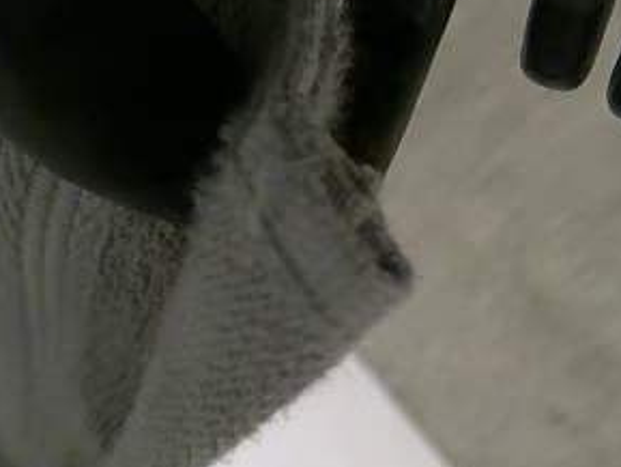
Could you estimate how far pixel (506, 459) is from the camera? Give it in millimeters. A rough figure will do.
Pixel (506, 459) has a depth from the camera of 731 millimeters.

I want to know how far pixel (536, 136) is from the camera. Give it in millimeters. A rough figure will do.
The z-distance from the camera to pixel (536, 136) is 700 millimeters.

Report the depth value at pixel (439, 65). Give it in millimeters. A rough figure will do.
The distance between the lens and pixel (439, 65) is 730 millimeters.

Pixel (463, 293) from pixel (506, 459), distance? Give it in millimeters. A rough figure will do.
The direct distance between pixel (463, 293) and pixel (506, 459) works out to 151 millimeters.

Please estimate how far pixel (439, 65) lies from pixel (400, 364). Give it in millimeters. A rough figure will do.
The segment joining pixel (439, 65) and pixel (400, 364) has a length of 264 millimeters.

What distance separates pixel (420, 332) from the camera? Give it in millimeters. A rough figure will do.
The camera is separated from pixel (420, 332) by 755 millimeters.

